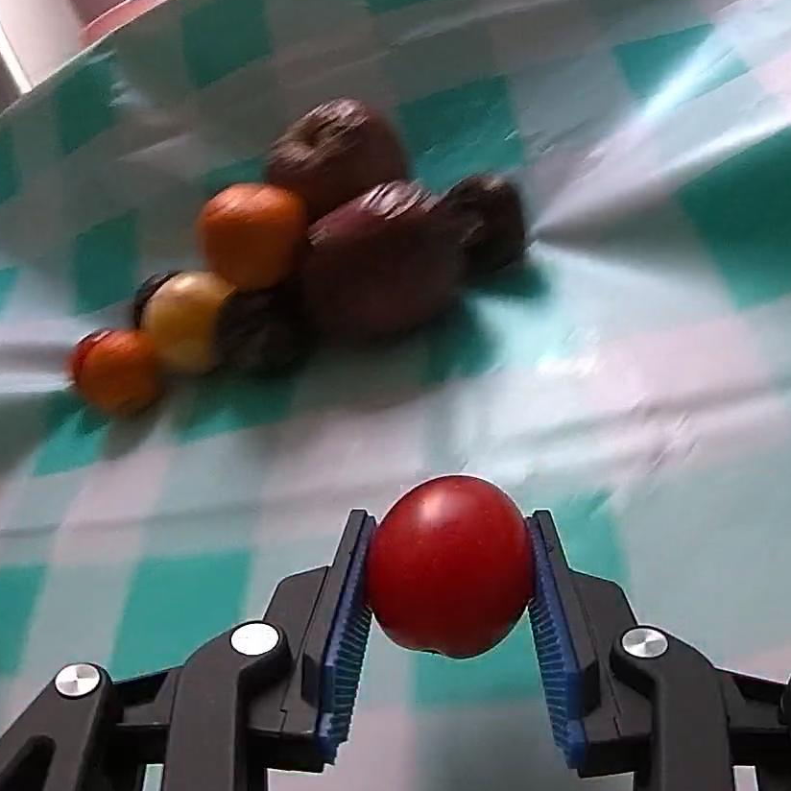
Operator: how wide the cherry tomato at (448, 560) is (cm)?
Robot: 3.0
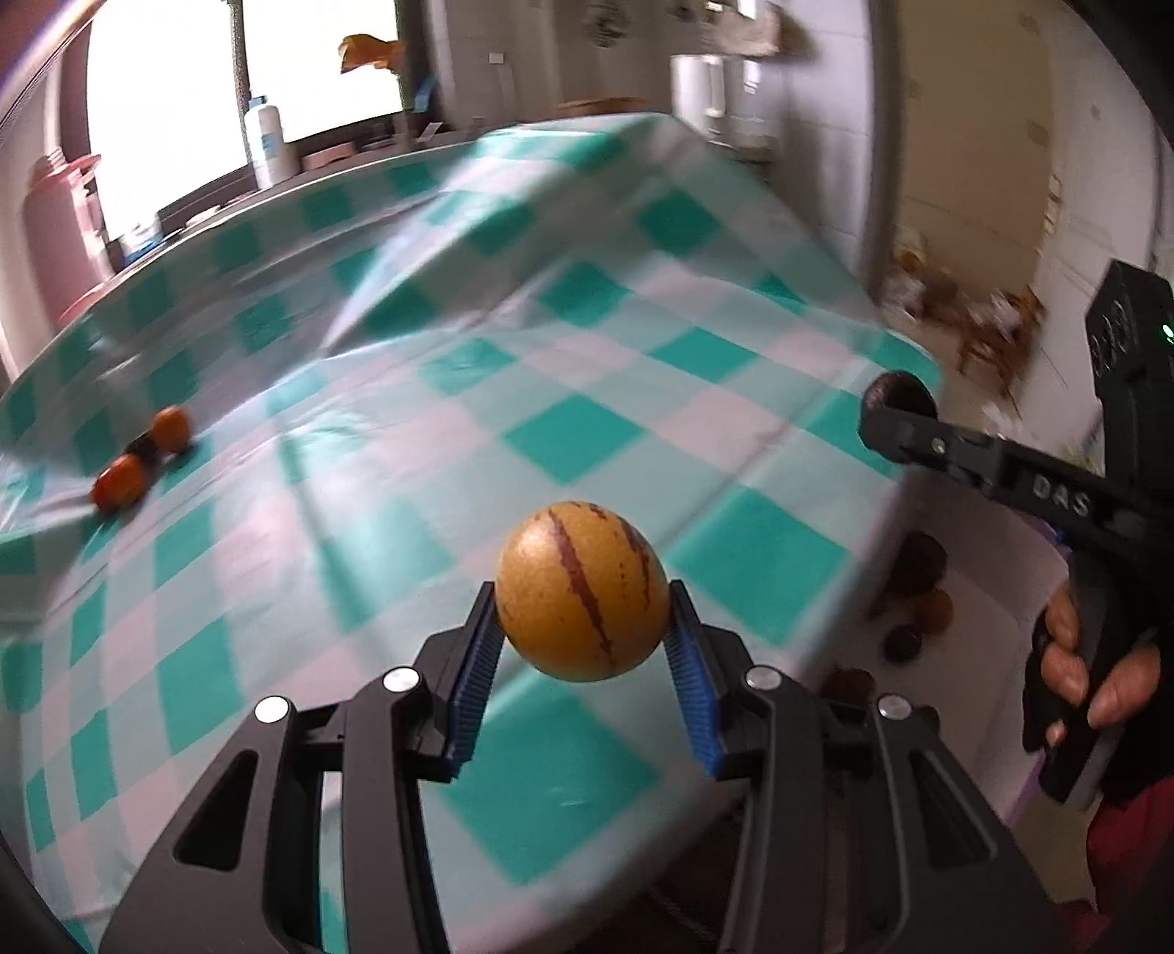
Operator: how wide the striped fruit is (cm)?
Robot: 4.0
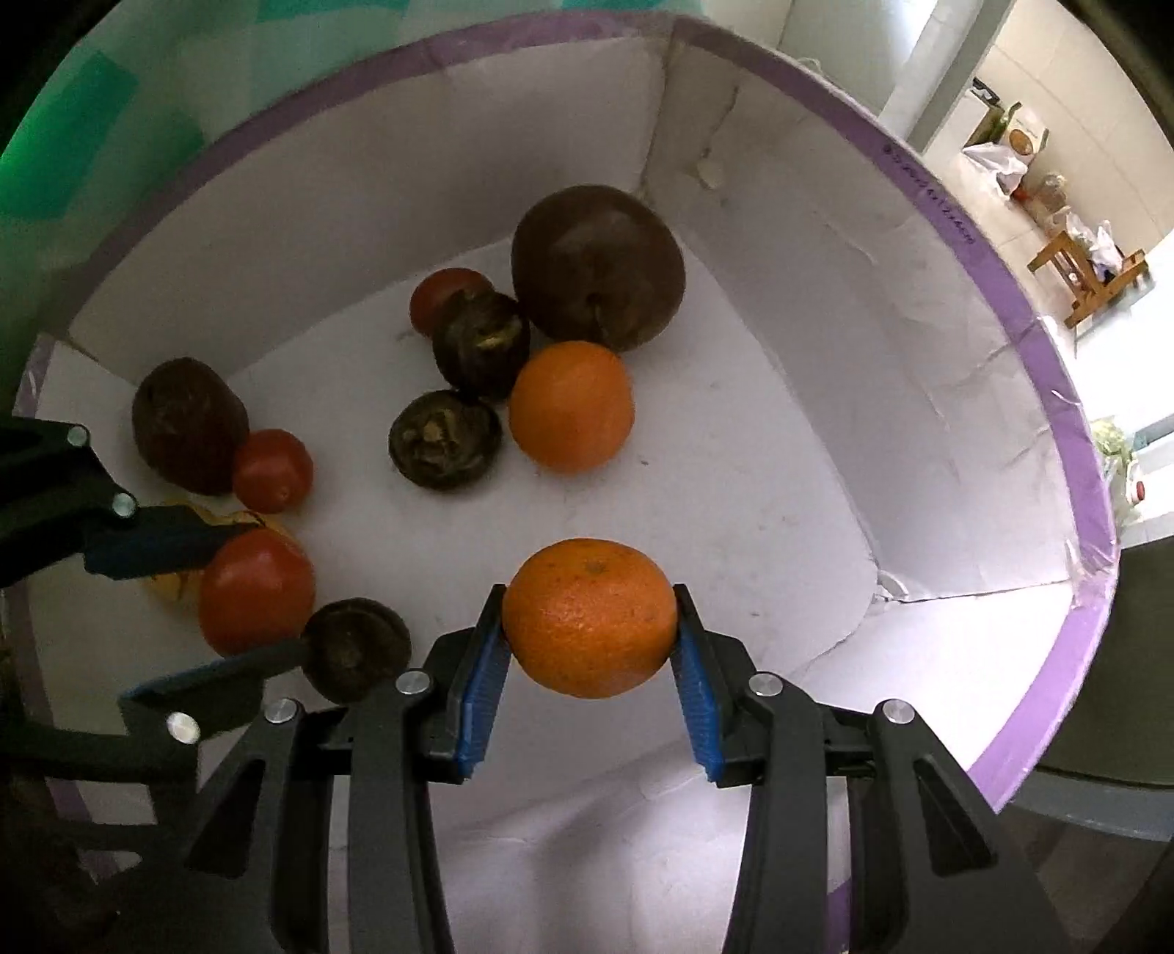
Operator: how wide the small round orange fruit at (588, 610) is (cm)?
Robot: 4.0
